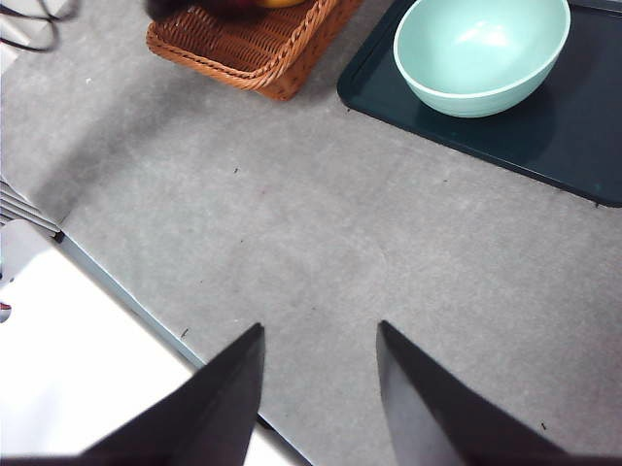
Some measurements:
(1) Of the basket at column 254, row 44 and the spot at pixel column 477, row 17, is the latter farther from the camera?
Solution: No.
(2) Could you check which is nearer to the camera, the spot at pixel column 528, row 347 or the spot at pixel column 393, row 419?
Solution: The spot at pixel column 393, row 419.
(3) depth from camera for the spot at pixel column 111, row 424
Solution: Roughly 36.4 cm.
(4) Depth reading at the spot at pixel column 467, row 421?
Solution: Roughly 7.4 cm.
